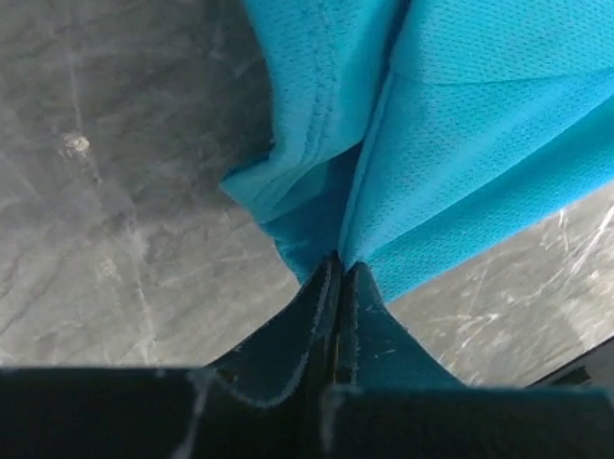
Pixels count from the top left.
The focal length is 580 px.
Along the approach direction, how far must the gripper still advance to reach the cloth at (493, 22)?
a. 15.9 cm
b. 5.9 cm
c. 3.6 cm
d. 9.7 cm
c. 3.6 cm
what sideways move puts the gripper in line with the cloth at (493, 22)?
a. left 3.4 cm
b. right 3.4 cm
b. right 3.4 cm
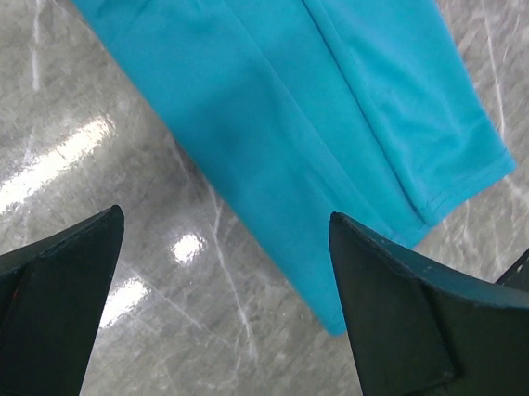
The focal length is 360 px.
Along the approach direction, how far must the gripper still advance to reach the teal cloth at (305, 73)?
a. 15.1 cm
b. 9.6 cm
a. 15.1 cm
what sideways move puts the gripper in line with the teal cloth at (305, 73)?
a. left 5.4 cm
b. right 5.4 cm
b. right 5.4 cm
